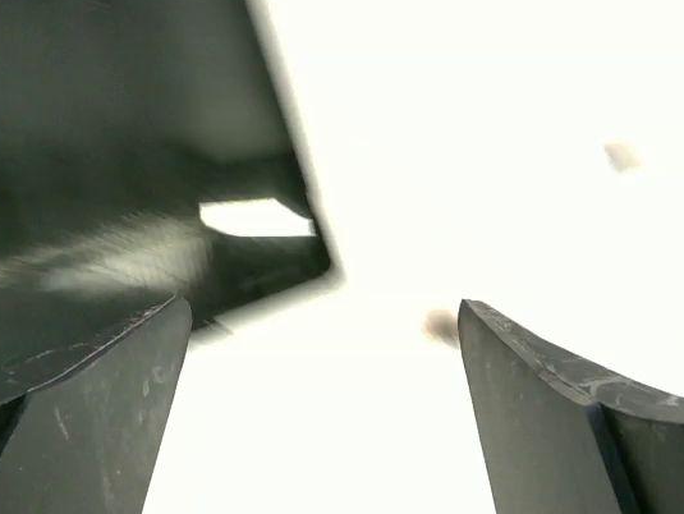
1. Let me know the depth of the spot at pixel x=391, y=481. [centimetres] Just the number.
41.3
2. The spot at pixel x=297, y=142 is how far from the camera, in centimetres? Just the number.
36.5
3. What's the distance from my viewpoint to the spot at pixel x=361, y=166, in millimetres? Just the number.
393
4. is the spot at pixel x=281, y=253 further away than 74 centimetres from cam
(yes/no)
No.
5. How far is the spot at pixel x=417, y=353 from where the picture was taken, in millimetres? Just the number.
415
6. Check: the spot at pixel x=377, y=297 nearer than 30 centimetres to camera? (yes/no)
No.
